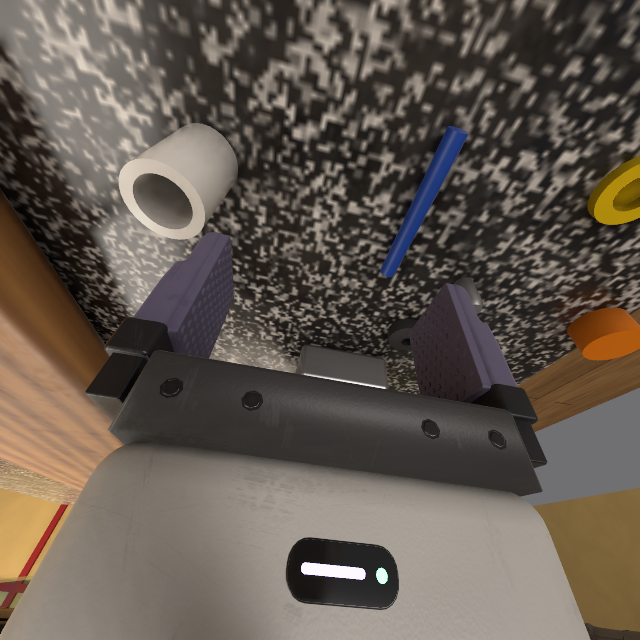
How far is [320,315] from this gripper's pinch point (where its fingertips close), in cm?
14.4

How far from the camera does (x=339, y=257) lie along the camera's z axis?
0.220 meters

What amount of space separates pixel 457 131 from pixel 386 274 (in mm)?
98

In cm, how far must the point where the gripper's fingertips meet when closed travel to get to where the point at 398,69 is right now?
11.6

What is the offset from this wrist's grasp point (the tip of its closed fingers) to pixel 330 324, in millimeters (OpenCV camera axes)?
(5, 19, 153)

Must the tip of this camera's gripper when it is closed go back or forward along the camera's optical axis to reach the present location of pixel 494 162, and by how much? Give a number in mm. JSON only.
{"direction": "forward", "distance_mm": 32}

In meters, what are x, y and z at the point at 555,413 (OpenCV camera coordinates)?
(2.071, 0.822, 2.379)

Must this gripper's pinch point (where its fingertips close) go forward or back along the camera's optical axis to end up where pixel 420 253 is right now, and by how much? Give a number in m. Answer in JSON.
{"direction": "forward", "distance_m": 0.082}

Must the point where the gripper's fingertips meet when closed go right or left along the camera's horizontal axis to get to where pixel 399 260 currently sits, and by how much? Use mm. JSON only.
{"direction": "right", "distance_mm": 54}

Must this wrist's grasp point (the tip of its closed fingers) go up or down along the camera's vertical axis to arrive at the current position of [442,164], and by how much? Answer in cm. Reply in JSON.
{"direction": "up", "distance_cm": 7.5}

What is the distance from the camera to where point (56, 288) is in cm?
24.4

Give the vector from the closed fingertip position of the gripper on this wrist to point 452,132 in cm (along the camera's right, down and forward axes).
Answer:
(6.5, -8.6, 1.4)

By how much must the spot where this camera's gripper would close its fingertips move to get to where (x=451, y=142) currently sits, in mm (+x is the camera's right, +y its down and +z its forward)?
(65, -82, 16)

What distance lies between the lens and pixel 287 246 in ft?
0.710

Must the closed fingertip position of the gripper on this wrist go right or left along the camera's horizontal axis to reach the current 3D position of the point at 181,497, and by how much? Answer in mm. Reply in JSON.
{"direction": "left", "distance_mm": 30}

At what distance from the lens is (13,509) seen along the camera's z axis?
3.525 metres

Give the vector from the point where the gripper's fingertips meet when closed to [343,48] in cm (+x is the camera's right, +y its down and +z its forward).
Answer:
(0.5, -11.8, 0.1)

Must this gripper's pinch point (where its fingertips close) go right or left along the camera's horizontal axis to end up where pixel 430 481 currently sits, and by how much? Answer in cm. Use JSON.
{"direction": "right", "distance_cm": 1.9}

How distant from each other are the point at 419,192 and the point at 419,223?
0.066 ft
